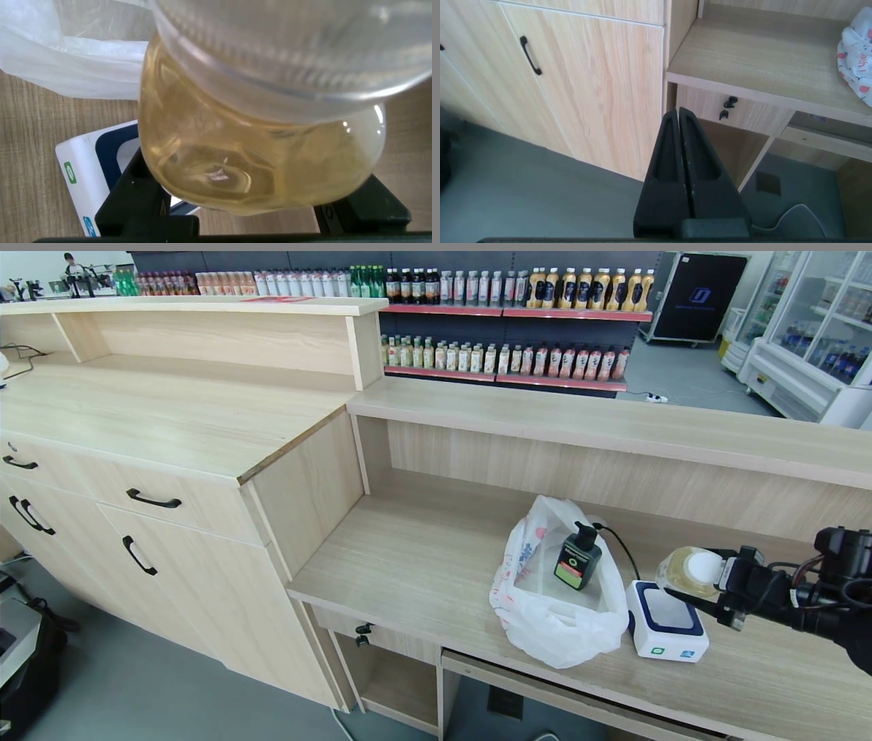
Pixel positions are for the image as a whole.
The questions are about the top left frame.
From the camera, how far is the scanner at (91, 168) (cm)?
Approximately 16.4 centimeters.

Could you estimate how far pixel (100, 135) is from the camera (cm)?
Approximately 16.8 centimeters.

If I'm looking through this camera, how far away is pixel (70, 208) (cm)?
Approximately 18.4 centimeters.

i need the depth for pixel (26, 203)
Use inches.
Approximately 6.6 inches.

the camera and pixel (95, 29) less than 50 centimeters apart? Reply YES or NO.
YES.

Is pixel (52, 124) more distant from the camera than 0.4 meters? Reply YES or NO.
NO.

